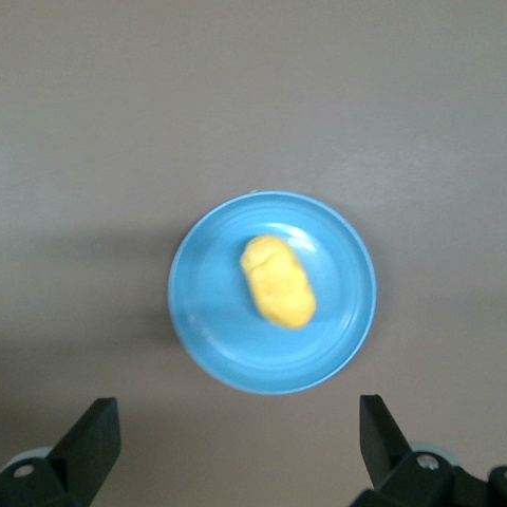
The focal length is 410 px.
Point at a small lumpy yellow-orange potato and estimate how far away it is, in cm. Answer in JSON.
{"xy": [281, 290], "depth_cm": 36.0}
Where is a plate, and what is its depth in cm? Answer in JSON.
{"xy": [248, 353], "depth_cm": 41.1}
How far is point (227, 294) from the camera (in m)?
0.41
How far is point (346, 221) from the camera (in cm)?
40.5
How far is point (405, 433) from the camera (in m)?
0.42
